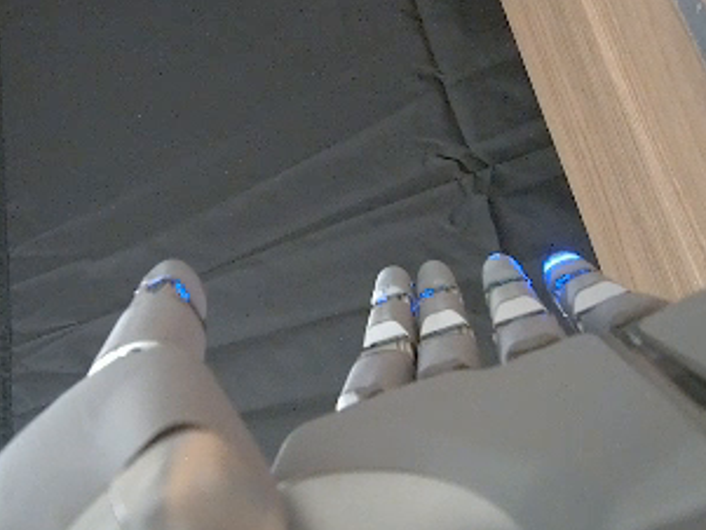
How much distance separates the camera from point (73, 73) in centimeters?
=> 83.9
Let me know the depth of point (449, 92). Measure in centimeters.
=> 62.0
Let me know the depth of point (120, 5). Measure in centimeters.
=> 83.0
Report the depth value at point (102, 132). Measure in centimeters.
=> 79.9
How far does the camera sit from point (364, 62) in centimeters?
=> 66.3
Which object has the greater depth, point (38, 83) or point (632, 69)?
=> point (38, 83)
